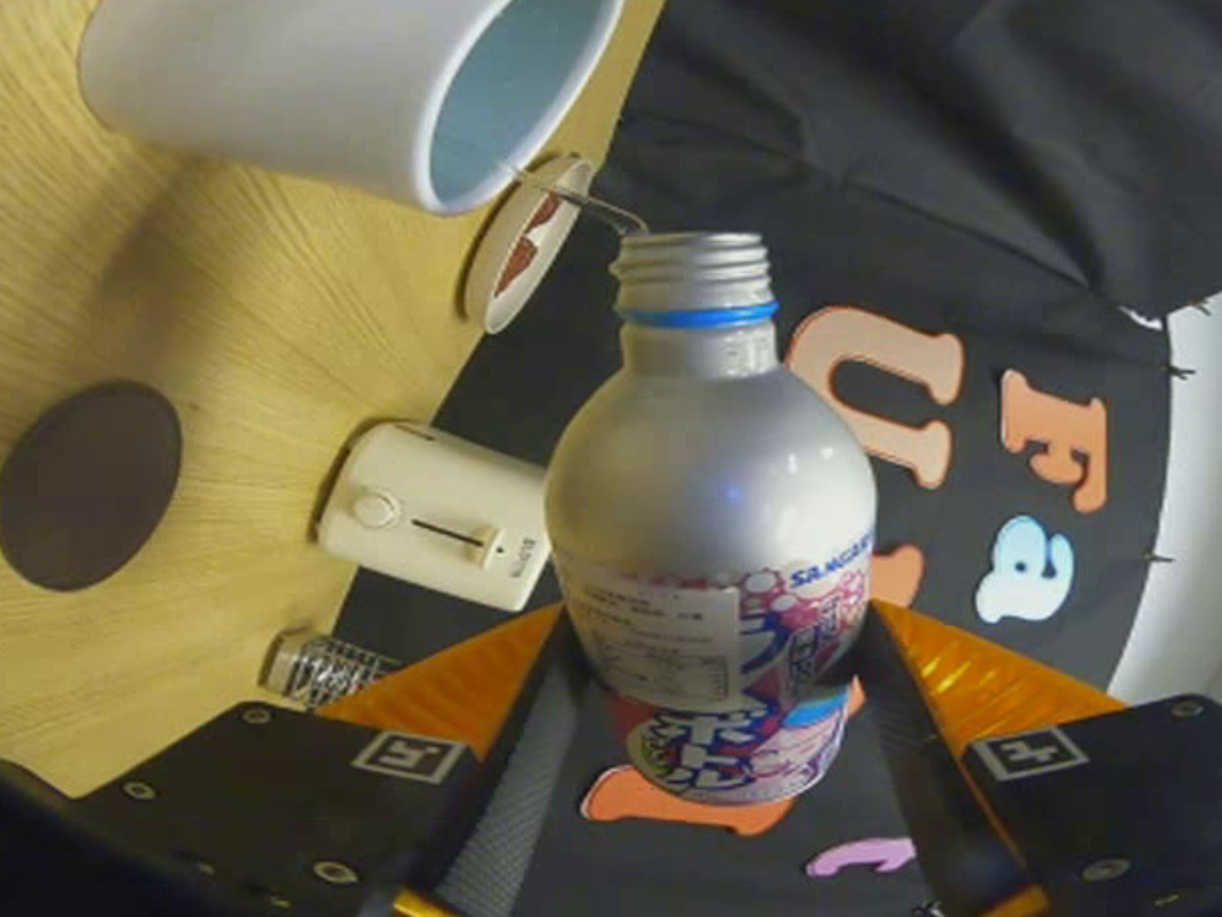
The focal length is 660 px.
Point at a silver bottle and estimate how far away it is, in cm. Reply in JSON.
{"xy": [709, 488], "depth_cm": 10.1}
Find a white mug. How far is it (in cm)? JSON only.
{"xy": [357, 43], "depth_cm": 6.6}
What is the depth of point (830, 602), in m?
0.11
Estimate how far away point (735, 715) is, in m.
0.11
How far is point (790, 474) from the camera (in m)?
0.10
